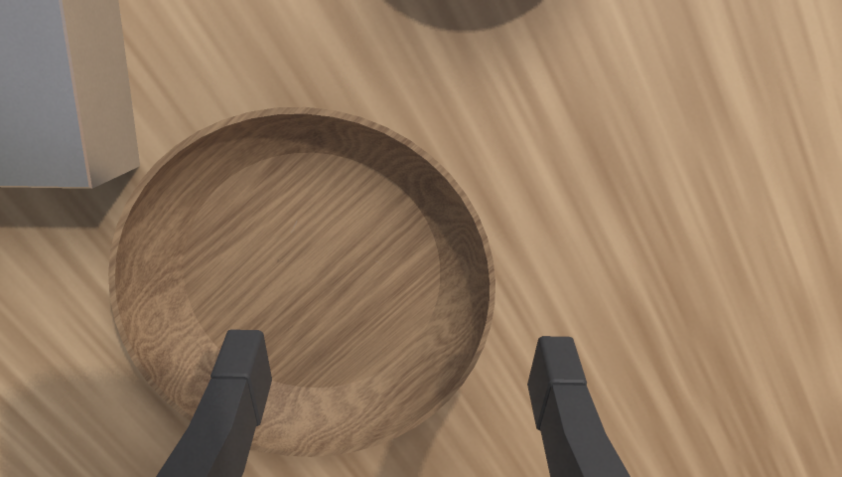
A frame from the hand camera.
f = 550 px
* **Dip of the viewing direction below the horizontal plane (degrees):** 71
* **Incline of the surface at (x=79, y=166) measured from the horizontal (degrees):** 1
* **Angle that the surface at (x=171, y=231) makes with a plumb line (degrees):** 52
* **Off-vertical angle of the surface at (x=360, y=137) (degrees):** 43
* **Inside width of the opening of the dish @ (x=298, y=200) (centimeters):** 11.2
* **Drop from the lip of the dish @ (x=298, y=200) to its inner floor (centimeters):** 1.8
